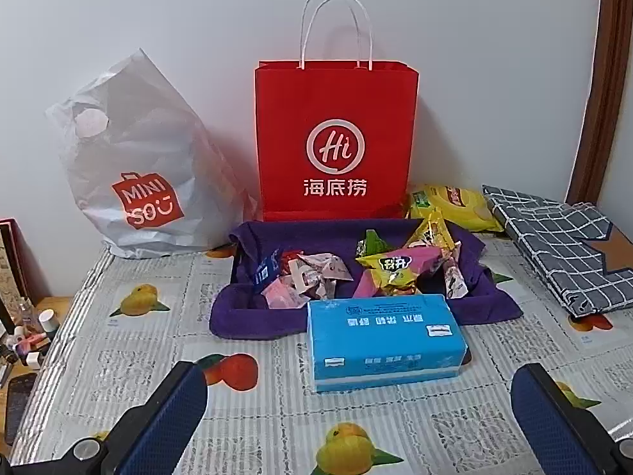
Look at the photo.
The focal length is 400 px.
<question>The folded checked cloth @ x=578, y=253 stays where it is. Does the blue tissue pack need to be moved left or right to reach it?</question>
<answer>right</answer>
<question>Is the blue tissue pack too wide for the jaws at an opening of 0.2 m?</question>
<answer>no</answer>
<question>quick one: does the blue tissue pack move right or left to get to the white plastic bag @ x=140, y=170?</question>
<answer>left</answer>
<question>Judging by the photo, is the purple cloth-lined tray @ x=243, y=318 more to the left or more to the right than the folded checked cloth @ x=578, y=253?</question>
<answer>left</answer>
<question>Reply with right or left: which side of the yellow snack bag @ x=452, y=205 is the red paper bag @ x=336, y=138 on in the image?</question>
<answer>left</answer>
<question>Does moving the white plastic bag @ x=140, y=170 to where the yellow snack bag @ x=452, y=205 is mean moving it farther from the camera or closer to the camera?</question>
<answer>farther</answer>
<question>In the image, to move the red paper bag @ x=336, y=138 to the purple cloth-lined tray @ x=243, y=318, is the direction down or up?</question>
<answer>down</answer>
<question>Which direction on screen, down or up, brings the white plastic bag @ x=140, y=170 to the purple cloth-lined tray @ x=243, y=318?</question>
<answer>down</answer>
